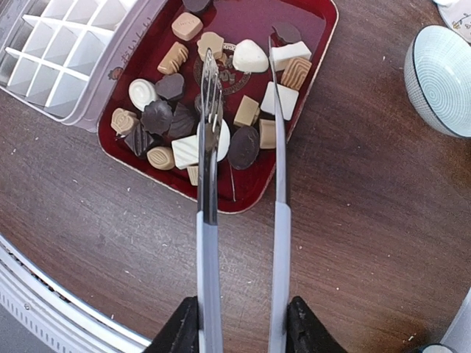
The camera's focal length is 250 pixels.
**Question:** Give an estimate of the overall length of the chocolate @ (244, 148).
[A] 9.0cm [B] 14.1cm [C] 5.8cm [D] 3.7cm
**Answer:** [D] 3.7cm

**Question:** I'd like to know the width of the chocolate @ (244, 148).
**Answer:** 2.3cm

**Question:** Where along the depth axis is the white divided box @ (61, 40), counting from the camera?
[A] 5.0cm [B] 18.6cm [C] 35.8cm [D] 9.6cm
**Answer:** [B] 18.6cm

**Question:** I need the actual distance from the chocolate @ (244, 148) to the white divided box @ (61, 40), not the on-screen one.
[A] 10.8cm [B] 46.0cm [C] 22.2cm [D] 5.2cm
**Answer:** [C] 22.2cm

